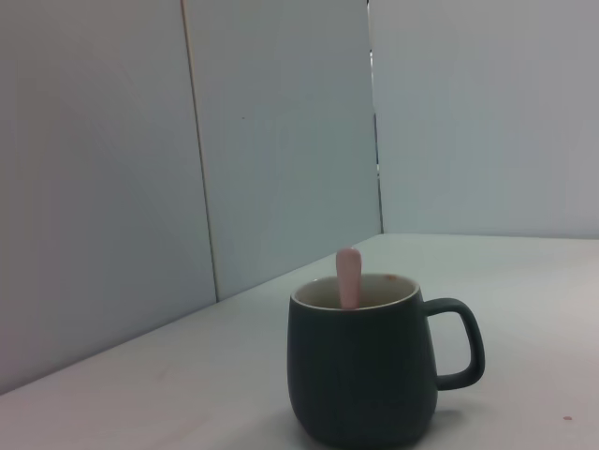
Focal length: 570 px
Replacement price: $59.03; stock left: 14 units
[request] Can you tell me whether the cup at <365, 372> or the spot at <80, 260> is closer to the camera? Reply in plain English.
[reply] Looking at the cup at <365, 372> and the spot at <80, 260>, the camera sits closer to the cup at <365, 372>.
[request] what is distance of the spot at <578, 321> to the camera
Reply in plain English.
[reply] From the viewpoint of this photo, the spot at <578, 321> is 0.494 metres away.
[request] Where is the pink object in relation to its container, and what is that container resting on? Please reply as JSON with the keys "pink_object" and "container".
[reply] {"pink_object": "in the mug", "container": "on the white surface"}
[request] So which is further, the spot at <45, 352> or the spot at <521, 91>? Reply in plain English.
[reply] Depth comparison of the spot at <45, 352> and the spot at <521, 91>: the farther is the spot at <521, 91>.
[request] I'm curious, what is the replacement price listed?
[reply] $59.03
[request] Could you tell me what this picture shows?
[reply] A dark mug with a pale interior and a pink handle-like object sticking out of it sits on a white surface, with plain pale panels behind it.
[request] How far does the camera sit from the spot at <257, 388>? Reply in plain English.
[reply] The depth at the spot at <257, 388> is 0.426 metres.
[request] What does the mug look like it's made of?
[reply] It looks like ceramic.
